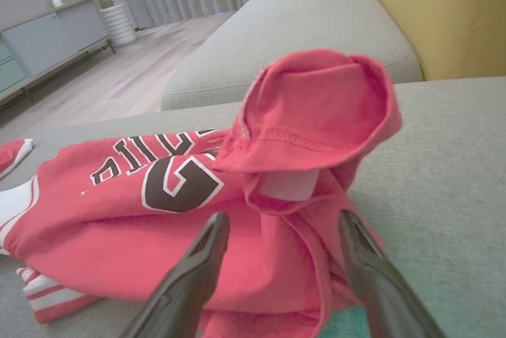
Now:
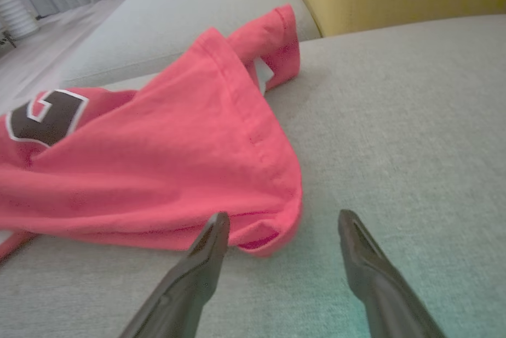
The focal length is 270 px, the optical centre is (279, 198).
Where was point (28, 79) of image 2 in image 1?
[123, 83]
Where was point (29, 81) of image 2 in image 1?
[123, 85]
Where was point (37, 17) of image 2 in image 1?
[136, 29]
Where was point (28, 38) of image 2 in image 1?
[126, 46]
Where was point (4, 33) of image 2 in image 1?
[107, 41]
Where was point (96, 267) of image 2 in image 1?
hidden
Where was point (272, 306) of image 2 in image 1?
out of view
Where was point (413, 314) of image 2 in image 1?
on the gripper
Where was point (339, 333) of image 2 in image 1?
out of view
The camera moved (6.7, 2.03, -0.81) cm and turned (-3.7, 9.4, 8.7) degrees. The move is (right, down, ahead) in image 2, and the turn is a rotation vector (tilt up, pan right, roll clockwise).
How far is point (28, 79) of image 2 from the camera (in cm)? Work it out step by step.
Match in image 1: (123, 83)
Lens distortion: too large to triangulate
Estimated depth: about 163.6 cm
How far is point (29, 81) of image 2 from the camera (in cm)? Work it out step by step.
Match in image 1: (123, 85)
Lens distortion: too large to triangulate
Estimated depth: about 159.2 cm
